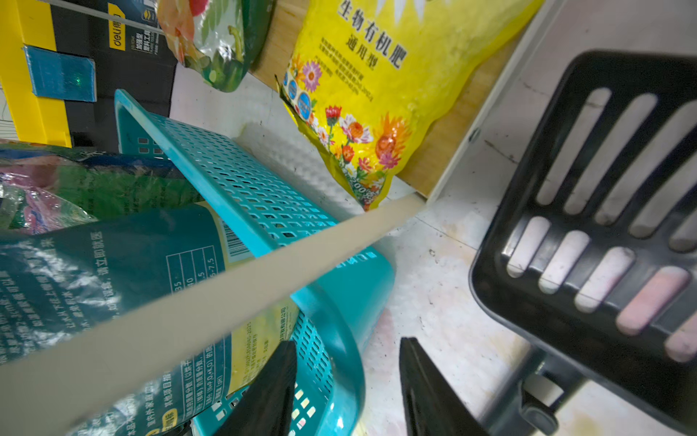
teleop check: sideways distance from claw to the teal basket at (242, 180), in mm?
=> 88 left
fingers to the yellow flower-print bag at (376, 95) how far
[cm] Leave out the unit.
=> 10.7
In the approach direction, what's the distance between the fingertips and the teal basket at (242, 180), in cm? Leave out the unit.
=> 13.0
